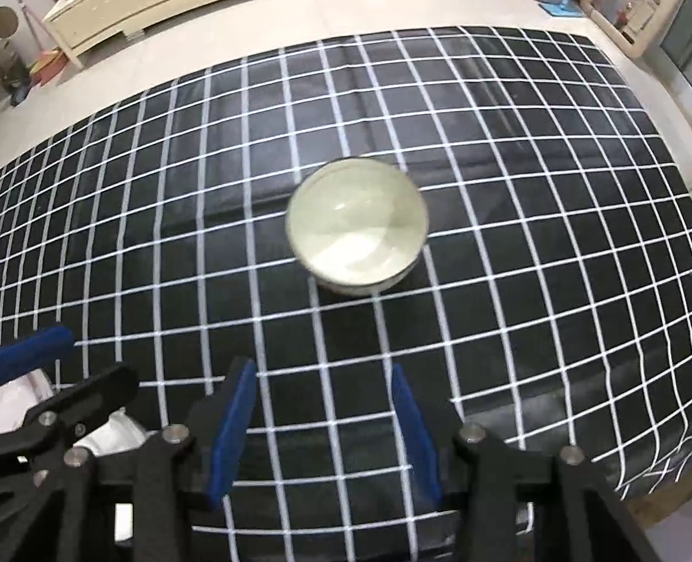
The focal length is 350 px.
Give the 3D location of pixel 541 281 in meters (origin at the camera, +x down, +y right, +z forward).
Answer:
(0.001, 0.182, 0.292)

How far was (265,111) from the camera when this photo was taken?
368mm

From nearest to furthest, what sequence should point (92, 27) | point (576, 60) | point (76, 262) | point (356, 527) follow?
point (356, 527) < point (76, 262) < point (576, 60) < point (92, 27)

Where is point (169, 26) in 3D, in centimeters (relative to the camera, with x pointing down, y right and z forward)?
(-116.2, -78.3, 113.8)

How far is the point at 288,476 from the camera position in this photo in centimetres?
26.2

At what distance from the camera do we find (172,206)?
34.2cm

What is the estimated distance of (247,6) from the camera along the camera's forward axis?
3.673ft

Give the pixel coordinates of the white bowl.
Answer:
[114,433]

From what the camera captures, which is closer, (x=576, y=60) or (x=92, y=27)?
(x=576, y=60)

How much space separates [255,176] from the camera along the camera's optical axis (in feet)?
1.126

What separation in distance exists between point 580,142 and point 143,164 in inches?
20.97

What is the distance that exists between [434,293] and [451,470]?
0.773 ft

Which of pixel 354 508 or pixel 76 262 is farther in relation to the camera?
pixel 76 262

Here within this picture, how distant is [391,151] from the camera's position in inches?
13.37

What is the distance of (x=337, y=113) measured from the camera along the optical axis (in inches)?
14.12

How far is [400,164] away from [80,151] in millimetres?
456

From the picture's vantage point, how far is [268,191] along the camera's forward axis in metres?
0.337

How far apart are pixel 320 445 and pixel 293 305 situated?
0.400 ft
